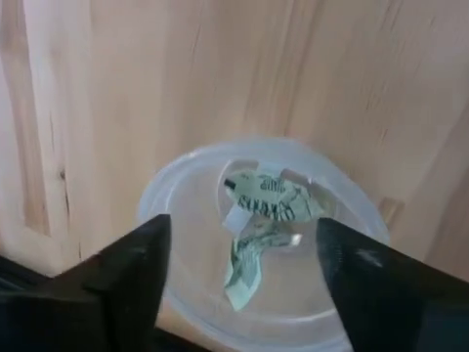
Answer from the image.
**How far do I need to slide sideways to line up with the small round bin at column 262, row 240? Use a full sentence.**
Centering the tool tip on the small round bin at column 262, row 240 calls for a sideways translation of 0.010 metres right.

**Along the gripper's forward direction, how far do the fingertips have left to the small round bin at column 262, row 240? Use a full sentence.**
Along the tool axis, the small round bin at column 262, row 240 sits beyond the tool tip by 0.039 metres.

